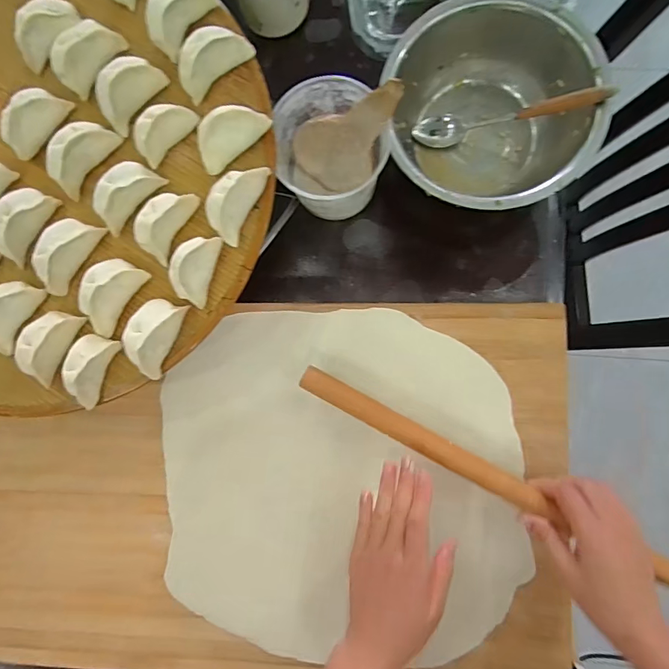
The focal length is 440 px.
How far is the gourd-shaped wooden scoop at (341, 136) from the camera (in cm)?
43.3
